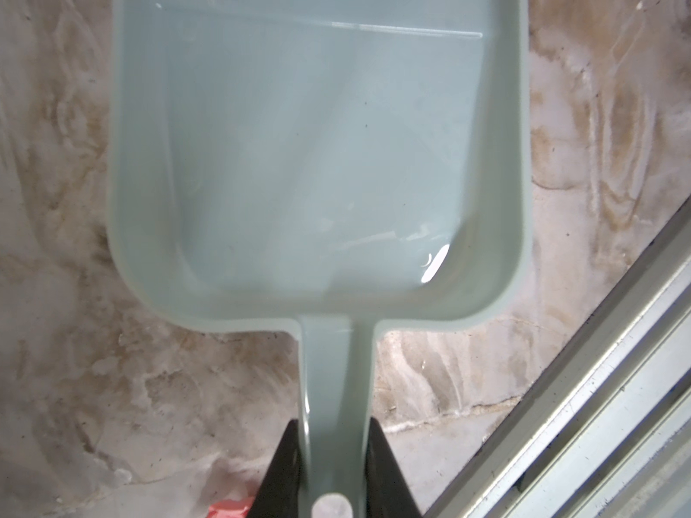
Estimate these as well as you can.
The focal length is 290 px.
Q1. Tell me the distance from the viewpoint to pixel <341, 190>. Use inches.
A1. I'd say 4.2 inches.

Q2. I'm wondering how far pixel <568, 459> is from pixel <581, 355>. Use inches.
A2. 2.0 inches

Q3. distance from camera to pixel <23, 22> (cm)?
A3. 10.3 centimeters, roughly.

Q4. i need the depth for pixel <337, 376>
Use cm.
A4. About 8.0 centimeters from the camera.

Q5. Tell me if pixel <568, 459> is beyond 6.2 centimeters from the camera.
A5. Yep.

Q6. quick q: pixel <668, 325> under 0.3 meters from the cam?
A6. Yep.

